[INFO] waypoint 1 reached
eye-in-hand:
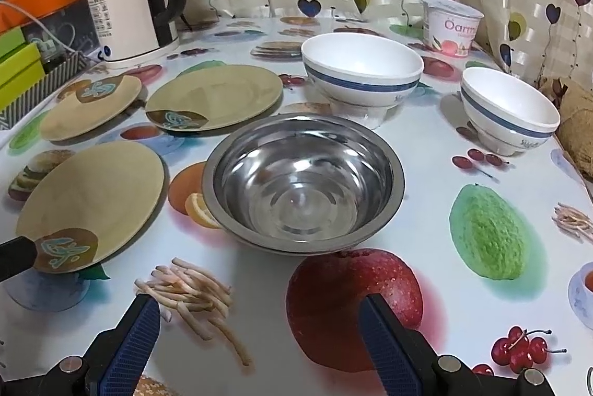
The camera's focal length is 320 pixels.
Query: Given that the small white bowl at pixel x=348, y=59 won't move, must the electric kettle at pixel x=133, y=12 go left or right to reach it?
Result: right
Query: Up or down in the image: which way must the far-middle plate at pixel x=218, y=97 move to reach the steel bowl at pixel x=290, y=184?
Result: down
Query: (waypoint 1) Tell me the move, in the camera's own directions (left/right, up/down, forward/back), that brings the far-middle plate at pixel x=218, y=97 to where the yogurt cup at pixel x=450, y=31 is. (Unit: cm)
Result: right 35, up 16 and forward 5
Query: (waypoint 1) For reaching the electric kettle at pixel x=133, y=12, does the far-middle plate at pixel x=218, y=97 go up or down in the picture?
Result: up
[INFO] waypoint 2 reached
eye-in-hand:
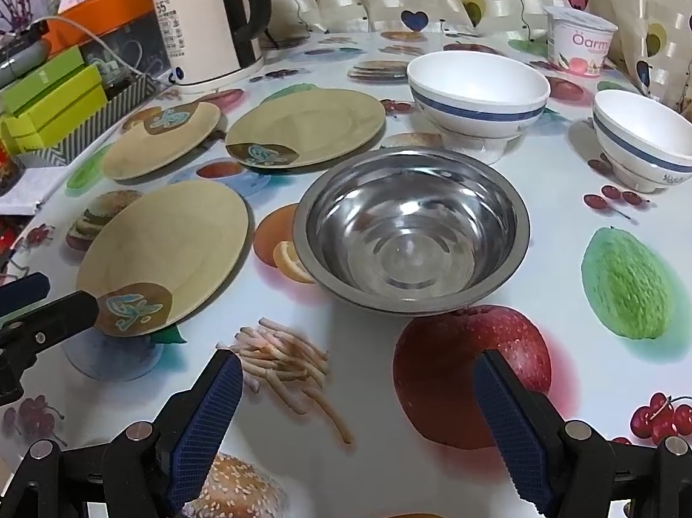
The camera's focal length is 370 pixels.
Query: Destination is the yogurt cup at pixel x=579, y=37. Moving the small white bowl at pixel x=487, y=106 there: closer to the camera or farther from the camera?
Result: farther
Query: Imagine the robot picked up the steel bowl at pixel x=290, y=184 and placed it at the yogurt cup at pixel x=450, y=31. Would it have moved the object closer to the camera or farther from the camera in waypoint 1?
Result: farther
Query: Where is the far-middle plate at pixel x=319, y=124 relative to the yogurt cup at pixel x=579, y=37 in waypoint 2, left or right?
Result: left
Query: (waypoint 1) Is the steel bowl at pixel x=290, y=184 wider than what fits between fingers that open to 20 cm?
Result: no
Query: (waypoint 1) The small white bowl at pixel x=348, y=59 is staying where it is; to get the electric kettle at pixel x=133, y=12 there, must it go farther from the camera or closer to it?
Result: closer
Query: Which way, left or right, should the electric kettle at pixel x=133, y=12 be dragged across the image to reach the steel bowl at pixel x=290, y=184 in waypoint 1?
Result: right
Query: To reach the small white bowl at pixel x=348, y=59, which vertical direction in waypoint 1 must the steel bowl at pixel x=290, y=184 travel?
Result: up
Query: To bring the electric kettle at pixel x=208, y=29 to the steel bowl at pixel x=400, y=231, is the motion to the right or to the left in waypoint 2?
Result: right
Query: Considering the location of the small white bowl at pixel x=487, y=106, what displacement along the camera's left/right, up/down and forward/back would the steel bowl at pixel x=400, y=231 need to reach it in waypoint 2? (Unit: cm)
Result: right 6, up 8 and back 2
